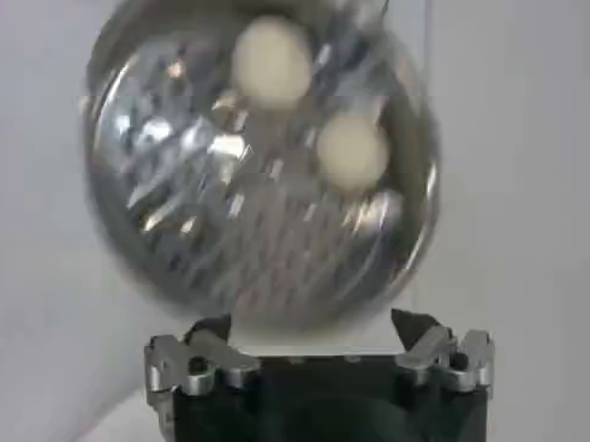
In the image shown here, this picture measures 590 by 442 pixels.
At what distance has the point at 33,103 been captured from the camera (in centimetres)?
42.5

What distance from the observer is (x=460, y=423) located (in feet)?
0.389

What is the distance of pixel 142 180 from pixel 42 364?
0.760ft

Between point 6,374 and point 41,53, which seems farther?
point 41,53

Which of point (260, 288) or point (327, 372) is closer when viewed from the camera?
point (327, 372)

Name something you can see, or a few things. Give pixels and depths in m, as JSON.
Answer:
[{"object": "steamer", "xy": [185, 180], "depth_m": 0.330}]

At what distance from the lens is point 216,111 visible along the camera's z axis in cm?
35.1

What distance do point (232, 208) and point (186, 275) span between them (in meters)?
0.069

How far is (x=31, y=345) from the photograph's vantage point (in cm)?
38.6

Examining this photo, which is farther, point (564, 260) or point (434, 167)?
point (564, 260)

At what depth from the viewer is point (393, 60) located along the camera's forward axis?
357 millimetres

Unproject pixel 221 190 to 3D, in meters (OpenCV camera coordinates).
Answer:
(-0.064, -0.027, 0.342)

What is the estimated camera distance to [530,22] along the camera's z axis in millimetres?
641

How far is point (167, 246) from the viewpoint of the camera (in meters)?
0.315

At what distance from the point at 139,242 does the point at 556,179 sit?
57.3 centimetres

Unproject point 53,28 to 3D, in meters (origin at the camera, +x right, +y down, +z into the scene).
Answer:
(-0.277, -0.221, 0.448)

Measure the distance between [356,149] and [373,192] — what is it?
0.049m

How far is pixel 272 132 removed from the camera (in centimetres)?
36.9
